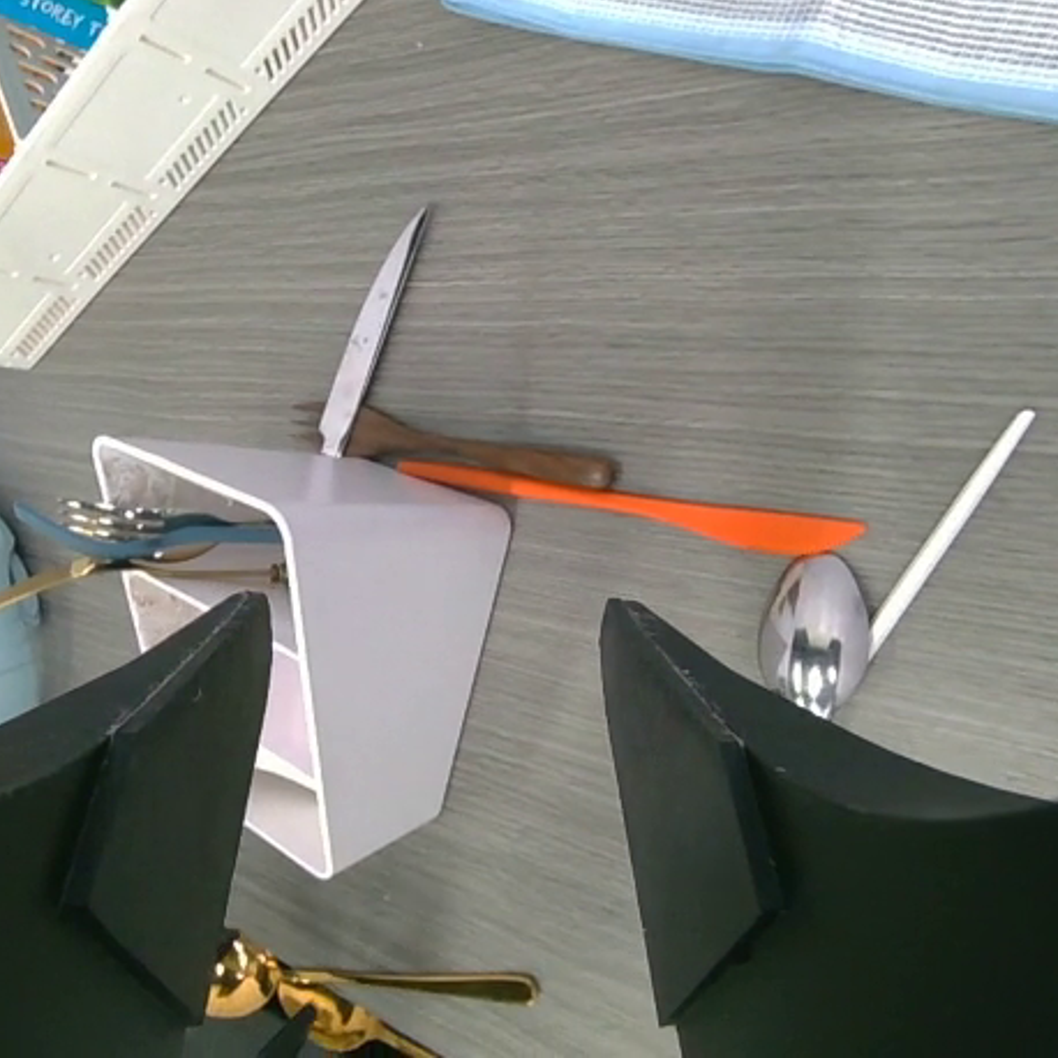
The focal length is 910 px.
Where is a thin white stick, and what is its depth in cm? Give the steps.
Position in the image: (985, 474)
Edges: (871, 639), (1030, 410)
Apparent size = √((1030 − 871)² + (639 − 410)²) = 279 px
Physical size ≈ 8.4 cm
Depth = focal length × physical size / apparent size = 910 × 8.4 / 279 = 27.4 cm
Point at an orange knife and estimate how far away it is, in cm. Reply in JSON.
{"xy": [749, 527], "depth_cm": 31.3}
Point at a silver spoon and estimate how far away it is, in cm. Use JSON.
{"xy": [821, 641], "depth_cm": 29.8}
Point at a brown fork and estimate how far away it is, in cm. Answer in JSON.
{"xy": [380, 435], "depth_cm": 40.3}
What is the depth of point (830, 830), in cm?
6.1
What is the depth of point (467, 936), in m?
0.382
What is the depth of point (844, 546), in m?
0.297
